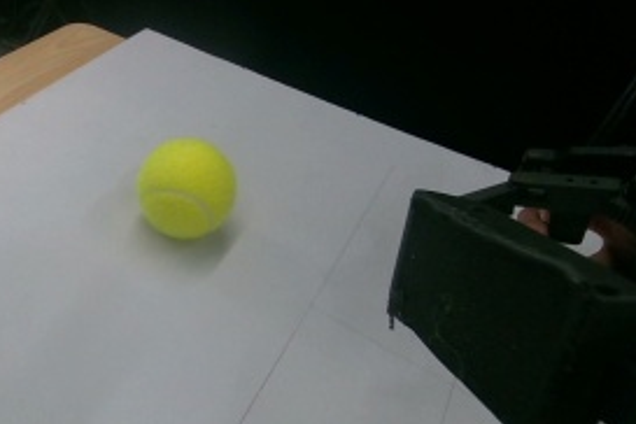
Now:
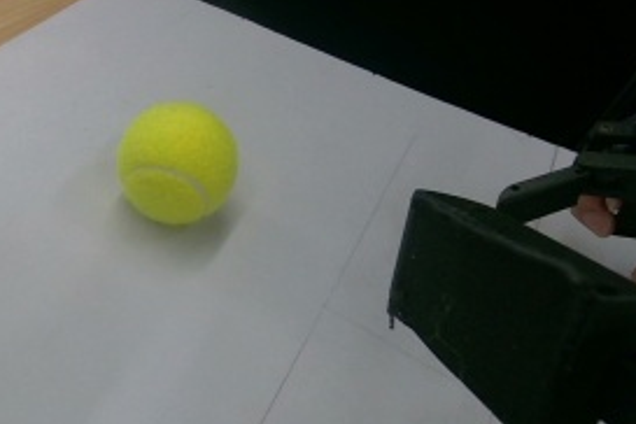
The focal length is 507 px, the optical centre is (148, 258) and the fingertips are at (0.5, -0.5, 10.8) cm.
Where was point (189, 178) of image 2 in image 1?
[196, 199]
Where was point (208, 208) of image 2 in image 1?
[212, 224]
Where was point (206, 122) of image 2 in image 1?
[210, 153]
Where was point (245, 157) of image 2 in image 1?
[243, 183]
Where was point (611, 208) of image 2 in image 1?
[543, 218]
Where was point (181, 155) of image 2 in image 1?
[189, 180]
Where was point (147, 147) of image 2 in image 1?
[162, 174]
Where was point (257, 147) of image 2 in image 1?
[255, 176]
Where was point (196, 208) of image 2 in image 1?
[202, 224]
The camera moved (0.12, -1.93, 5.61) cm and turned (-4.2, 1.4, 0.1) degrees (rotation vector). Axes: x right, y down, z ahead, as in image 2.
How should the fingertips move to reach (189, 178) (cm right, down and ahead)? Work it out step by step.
Match in image 1: (196, 199)
Lens distortion: small
Corrected for the turn = (196, 199) rotated by (4.2, -1.4, -0.1) degrees = (184, 161)
Parallax in y = 161 − 178 = -17 px
Pixels from centre = 161 − 258 = -97 px
Depth = (focal length × move down − pixels from centre × move ahead) ÷ parallax = (507 × (-1.93) − (-97) × 5.61) ÷ (-17) = (-978.51 − (-544.17)) ÷ (-17) = -434.34 ÷ (-17) = 25.5 cm
Right of the camera = (x − centre x) × depth ÷ focal length = (189 − 148) × 25.5 ÷ 507 = 2.1 cm
Down from the camera = (y − centre y) × depth ÷ focal length = (178 − 258) × 25.5 ÷ 507 = -4.0 cm
Offset = (right, down, depth) − fingertips = (2.1, -4.0, 25.5) − (0.5, -0.5, 10.8) = (1.6, -3.5, 14.7) cm
Between the fingers? no
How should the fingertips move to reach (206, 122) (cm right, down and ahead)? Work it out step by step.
Match in image 1: (210, 153)
Lens distortion: small
Corrected for the turn = (210, 153) rotated by (4.2, -1.4, -0.1) degrees = (198, 114)
Parallax in x = 198 − 206 = -8 px, too small to triangulate
Depth ≈ 26.1 cm
Right of the camera = (x − centre x) × depth ÷ focal length = (206 − 148) × 26.1 ÷ 507 = 3.0 cm
Down from the camera = (y − centre y) × depth ÷ focal length = (122 − 258) × 26.1 ÷ 507 = -7.0 cm
Offset = (right, down, depth) − fingertips = (3.0, -7.0, 26.1) − (0.5, -0.5, 10.8) = (2.5, -6.5, 15.3) cm
Between the fingers? no
